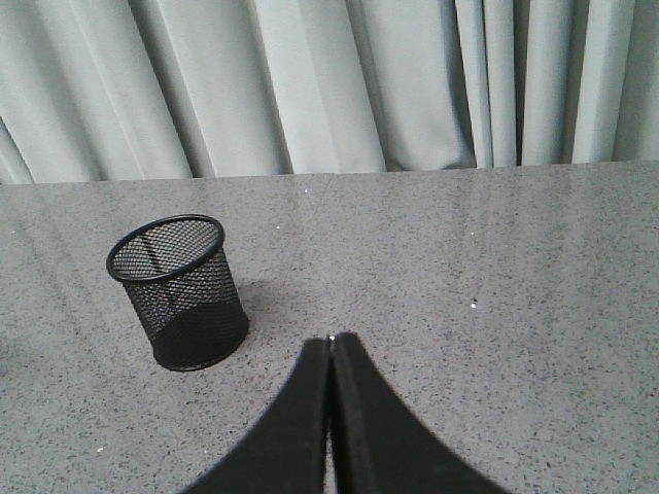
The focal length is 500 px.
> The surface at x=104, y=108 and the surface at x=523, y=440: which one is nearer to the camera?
the surface at x=523, y=440
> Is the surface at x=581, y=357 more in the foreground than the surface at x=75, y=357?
yes
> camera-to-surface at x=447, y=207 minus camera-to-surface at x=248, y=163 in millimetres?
-150 millimeters
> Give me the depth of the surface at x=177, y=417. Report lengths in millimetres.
364 millimeters
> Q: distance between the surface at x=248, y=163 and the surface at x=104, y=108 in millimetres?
220 millimeters
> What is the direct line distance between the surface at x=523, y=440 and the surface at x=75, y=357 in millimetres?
359 millimeters
